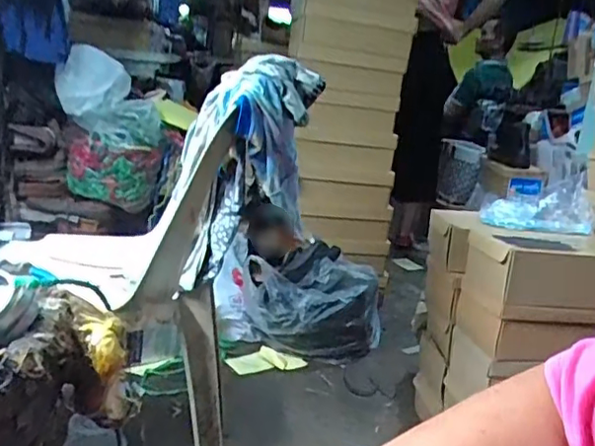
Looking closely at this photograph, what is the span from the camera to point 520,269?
1.007m

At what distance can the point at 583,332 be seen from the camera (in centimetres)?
104.7

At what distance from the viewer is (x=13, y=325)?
0.449 meters

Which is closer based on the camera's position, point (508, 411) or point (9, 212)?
point (508, 411)

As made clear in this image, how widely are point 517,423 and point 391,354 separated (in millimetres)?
1418

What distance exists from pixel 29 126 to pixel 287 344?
3.031 ft

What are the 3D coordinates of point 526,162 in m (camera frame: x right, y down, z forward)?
(0.859, -0.228, 2.170)

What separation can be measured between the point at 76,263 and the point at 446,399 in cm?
78.0

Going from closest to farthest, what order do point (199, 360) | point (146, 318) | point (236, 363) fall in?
point (146, 318)
point (199, 360)
point (236, 363)

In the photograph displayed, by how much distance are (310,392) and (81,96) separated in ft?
3.336

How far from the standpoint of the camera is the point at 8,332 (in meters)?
0.448

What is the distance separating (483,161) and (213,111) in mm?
1806

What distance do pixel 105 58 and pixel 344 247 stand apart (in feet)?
2.928

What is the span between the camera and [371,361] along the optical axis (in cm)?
162.4

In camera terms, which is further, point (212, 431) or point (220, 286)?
point (220, 286)

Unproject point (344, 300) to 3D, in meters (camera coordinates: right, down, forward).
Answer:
(0.130, 0.211, 1.603)

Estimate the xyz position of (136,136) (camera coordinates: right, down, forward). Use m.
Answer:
(-0.454, -0.245, 1.693)

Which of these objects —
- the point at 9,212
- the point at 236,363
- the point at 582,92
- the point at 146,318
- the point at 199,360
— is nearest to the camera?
the point at 146,318

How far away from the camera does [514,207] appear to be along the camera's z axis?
4.380ft

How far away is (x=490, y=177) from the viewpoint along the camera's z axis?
2441 millimetres

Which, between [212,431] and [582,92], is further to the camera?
[582,92]

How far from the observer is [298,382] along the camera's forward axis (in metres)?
1.492

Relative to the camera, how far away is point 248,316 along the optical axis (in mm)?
1623
